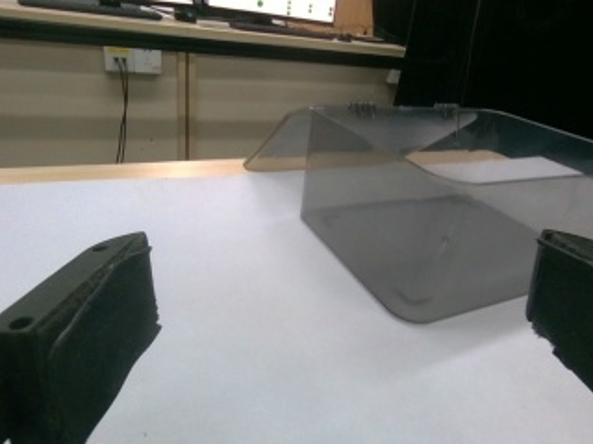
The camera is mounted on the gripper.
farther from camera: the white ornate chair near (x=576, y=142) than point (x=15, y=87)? Not visible.
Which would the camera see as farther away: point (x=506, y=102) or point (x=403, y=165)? Point (x=506, y=102).
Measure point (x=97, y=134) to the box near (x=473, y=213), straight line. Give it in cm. Approx. 139 centimeters.
